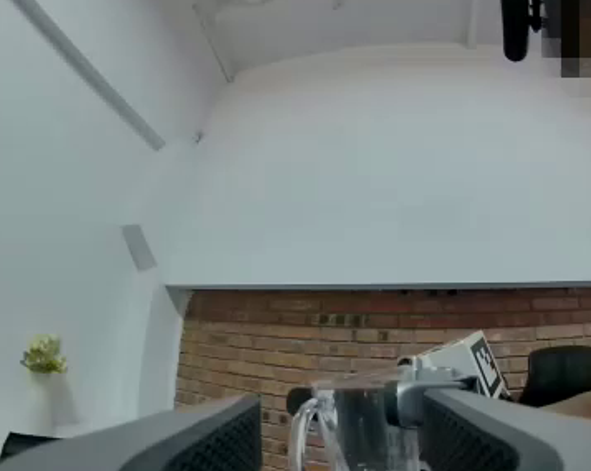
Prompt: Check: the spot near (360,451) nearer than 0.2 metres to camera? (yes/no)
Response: Yes

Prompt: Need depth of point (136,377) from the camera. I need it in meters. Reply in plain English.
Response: About 0.916 metres.

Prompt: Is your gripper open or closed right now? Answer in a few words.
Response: Open, with fingers apart.

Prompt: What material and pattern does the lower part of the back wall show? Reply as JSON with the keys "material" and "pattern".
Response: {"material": "brick", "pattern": "horizontal rows"}

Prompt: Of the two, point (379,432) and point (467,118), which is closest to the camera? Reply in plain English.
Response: Point (379,432) sits closer.

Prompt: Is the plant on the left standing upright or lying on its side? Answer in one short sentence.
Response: The plant on the left is standing upright.

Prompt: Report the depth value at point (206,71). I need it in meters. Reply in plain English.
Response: The camera is 1.589 metres from point (206,71).

